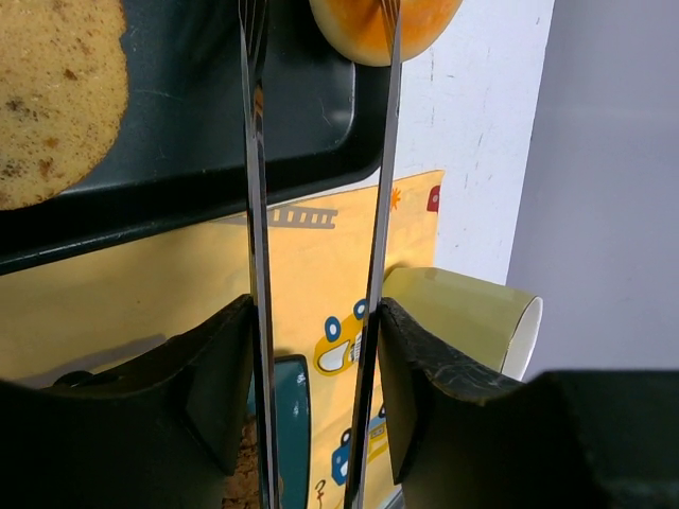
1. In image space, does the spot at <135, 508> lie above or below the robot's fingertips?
below
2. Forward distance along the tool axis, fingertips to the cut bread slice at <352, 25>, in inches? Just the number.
5.0
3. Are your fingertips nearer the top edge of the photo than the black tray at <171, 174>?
no
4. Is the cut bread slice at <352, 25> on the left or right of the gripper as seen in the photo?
right
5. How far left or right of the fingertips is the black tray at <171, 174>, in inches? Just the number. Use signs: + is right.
-2.5
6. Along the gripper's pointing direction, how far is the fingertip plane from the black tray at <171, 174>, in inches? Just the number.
2.3
